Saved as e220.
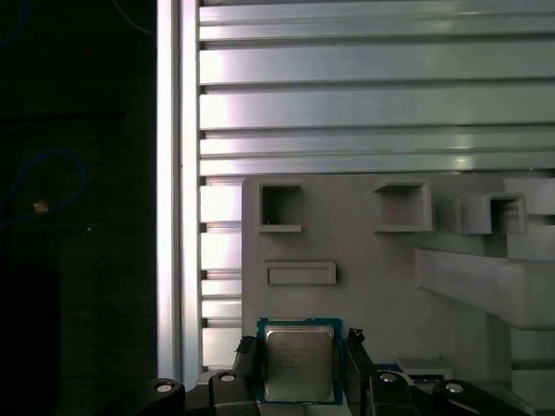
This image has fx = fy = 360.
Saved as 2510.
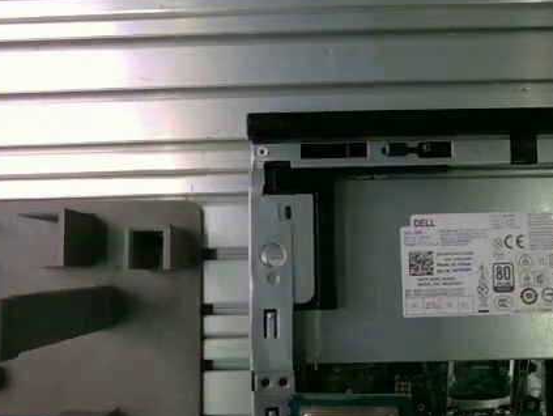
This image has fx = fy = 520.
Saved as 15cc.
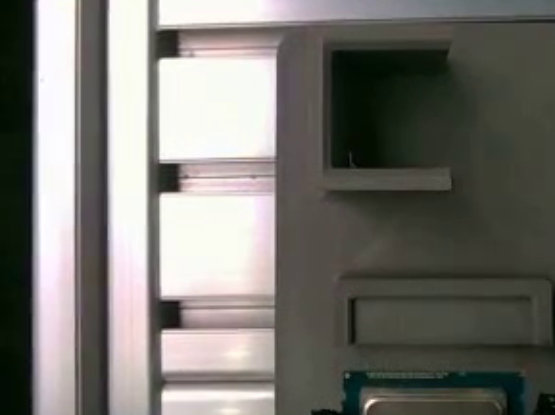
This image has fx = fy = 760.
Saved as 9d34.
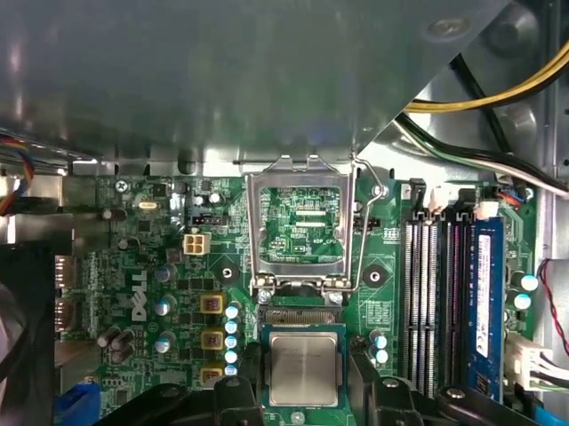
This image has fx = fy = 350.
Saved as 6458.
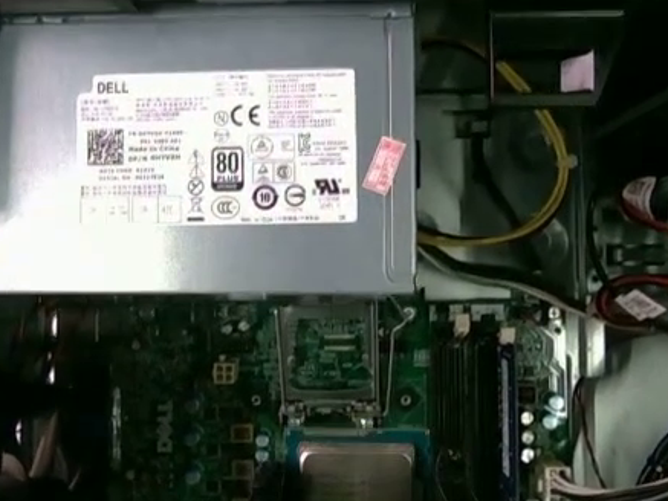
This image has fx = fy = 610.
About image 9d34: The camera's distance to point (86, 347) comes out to 174 mm.
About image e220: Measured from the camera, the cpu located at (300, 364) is 151 mm away.
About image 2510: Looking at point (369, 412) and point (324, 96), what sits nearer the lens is point (369, 412).
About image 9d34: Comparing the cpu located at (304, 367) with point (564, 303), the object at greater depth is point (564, 303).
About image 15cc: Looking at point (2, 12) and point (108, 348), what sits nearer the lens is point (108, 348).
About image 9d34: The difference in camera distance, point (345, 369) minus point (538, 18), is -34 mm.
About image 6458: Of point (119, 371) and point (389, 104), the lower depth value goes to point (389, 104).
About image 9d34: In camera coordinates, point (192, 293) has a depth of 182 mm.
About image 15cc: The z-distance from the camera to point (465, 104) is 211 mm.
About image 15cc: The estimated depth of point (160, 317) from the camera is 236 mm.
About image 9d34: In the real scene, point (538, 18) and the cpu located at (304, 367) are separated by 214 mm, point to point.
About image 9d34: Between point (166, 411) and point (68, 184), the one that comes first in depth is point (166, 411).
